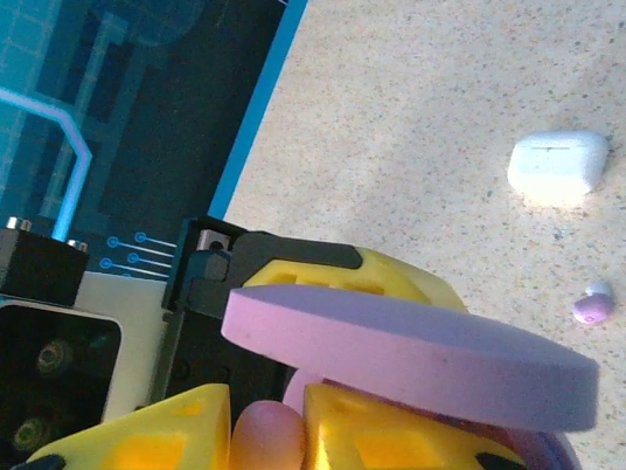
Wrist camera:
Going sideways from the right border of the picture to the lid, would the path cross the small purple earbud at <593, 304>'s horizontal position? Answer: yes
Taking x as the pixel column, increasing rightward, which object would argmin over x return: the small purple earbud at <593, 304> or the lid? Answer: the lid
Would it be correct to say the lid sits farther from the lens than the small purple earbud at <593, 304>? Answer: no
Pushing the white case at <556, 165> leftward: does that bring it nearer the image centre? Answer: yes
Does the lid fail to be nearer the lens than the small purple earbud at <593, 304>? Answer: no
